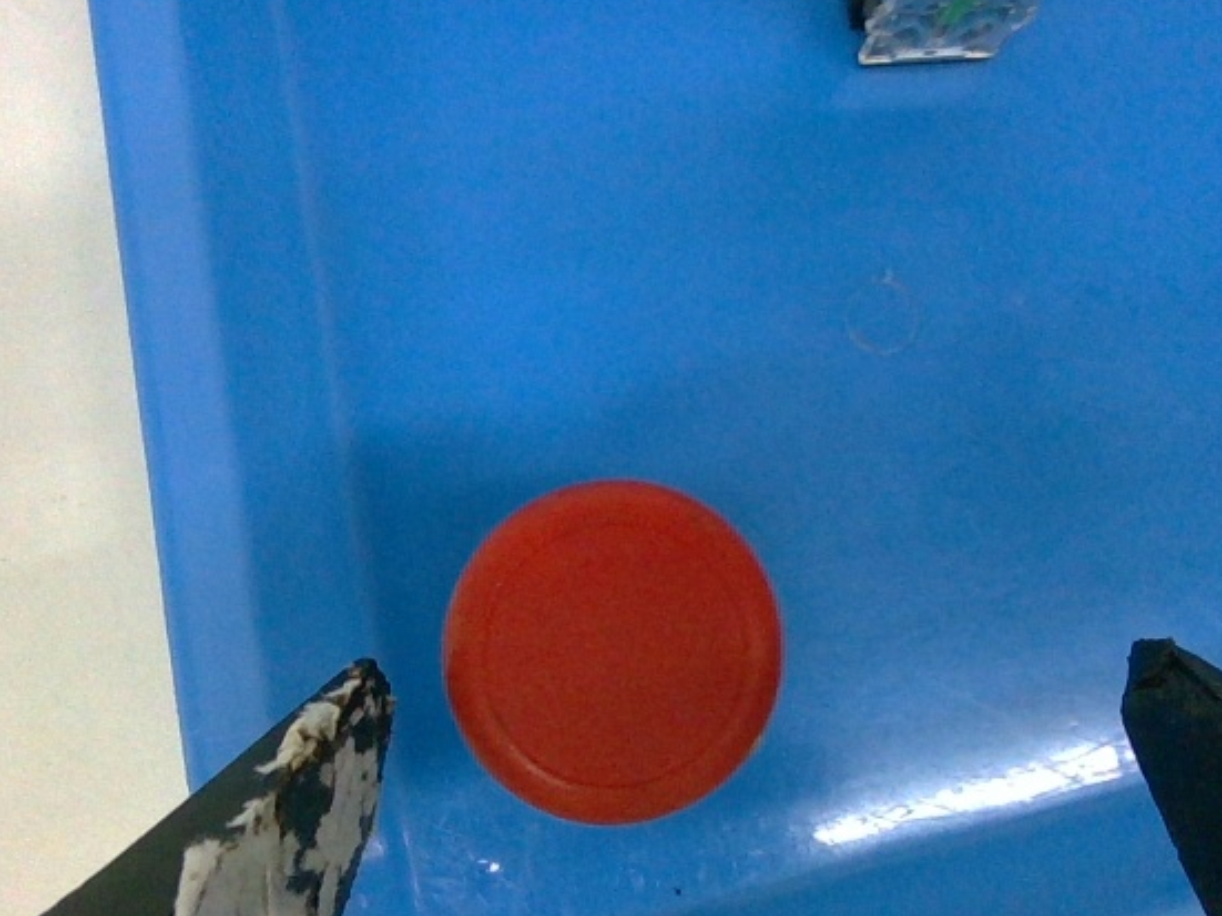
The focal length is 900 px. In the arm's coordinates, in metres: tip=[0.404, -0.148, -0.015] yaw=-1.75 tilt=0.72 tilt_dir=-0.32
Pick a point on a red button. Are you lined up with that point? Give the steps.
Red button: pixel (615, 650)
Spot straight below the gripper: (767, 689)
Gap right in the picture: about -0.016 m
Gap up in the picture: about 0.005 m
Picture right, in the arm's axes = (cos(yaw), sin(yaw)) = (cos(-1.75), sin(-1.75)) = (-0.178, -0.984)
Picture up, in the arm's axes = (-sin(yaw), cos(yaw)) = (0.984, -0.178)
Move = gap right * picture right + gap up * picture up = -0.016 * (-0.178, -0.984) + 0.005 * (0.984, -0.178) = (0.008, 0.015) m
Target = tip + move = (0.404, -0.148) + (0.008, 0.015) = (0.412, -0.133) m
Length of the move = sqrt(0.008^2 + 0.015^2) = 0.017 m
Lined up (within 0.02 m)? 0.017 < 0.02, so yes
